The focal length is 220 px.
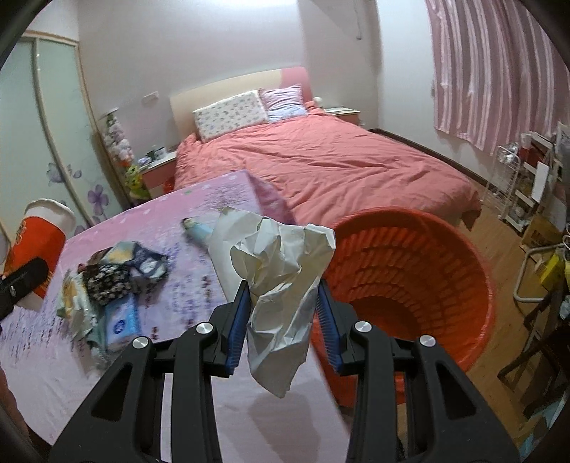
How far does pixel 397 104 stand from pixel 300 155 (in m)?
2.04

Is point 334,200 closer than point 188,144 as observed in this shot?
Yes

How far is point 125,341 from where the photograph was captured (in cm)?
17.6

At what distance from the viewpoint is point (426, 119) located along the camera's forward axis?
1.89 metres

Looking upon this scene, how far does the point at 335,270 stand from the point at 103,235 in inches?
20.54

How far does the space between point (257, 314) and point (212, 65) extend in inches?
93.11

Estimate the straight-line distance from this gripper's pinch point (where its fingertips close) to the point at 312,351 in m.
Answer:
0.09

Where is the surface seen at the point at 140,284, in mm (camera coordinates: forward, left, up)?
(249, 200, -73)

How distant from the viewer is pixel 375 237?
345mm

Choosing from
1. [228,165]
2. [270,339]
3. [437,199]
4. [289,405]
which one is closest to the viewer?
[270,339]

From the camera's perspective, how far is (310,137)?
4.673 feet

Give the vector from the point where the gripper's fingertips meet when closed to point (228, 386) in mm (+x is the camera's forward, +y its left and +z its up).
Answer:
(27, 53, -102)

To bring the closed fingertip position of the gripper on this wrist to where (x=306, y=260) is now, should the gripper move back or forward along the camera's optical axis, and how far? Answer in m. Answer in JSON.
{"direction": "back", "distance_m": 0.026}

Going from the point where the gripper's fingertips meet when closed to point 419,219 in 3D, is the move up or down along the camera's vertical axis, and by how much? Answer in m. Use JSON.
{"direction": "up", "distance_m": 0.056}

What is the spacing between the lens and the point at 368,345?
0.06 meters

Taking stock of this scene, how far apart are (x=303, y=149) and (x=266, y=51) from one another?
146.0 centimetres

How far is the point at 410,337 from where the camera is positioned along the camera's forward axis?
0.36 metres

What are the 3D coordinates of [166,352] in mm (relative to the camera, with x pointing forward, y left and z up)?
(62, 43, -44)

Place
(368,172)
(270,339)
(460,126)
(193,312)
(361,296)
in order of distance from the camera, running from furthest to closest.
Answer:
(460,126) → (368,172) → (361,296) → (193,312) → (270,339)

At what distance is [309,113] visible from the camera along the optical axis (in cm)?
192.7

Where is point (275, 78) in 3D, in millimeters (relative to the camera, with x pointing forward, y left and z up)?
(1846, 110, 1567)

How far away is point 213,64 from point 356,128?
1.52 m

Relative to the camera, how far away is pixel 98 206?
4.614 feet

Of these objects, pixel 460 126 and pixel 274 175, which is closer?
pixel 274 175

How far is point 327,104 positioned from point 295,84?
518 mm

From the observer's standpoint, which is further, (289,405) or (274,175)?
(274,175)

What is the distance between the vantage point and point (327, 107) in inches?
89.76
